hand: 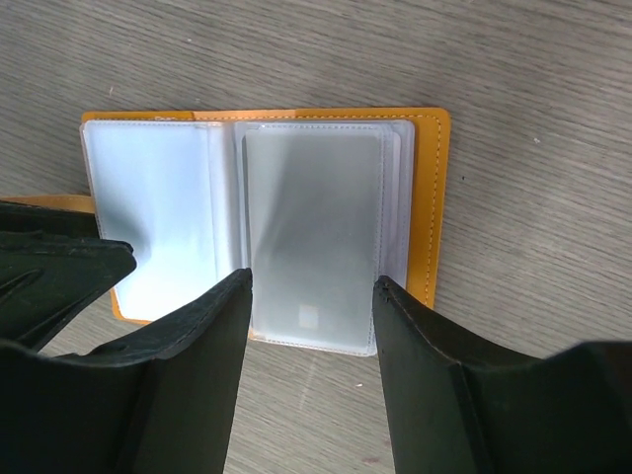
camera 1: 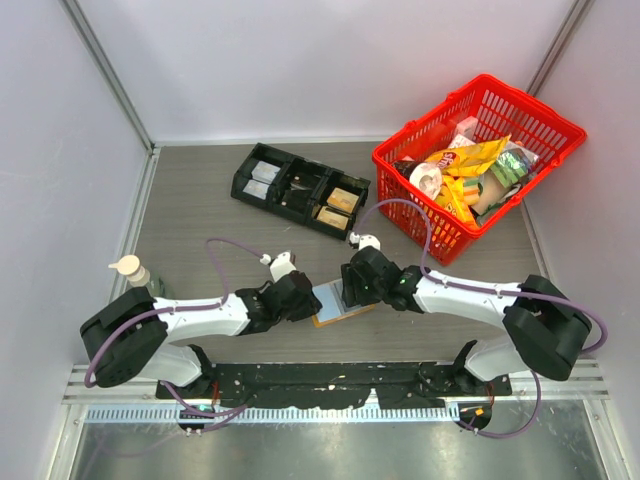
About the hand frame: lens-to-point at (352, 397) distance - 182 millimeters
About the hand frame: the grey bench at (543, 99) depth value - 131 millimeters
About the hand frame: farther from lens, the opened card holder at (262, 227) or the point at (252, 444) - the point at (252, 444)
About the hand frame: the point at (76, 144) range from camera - 182 millimeters
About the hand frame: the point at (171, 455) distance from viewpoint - 75 millimeters
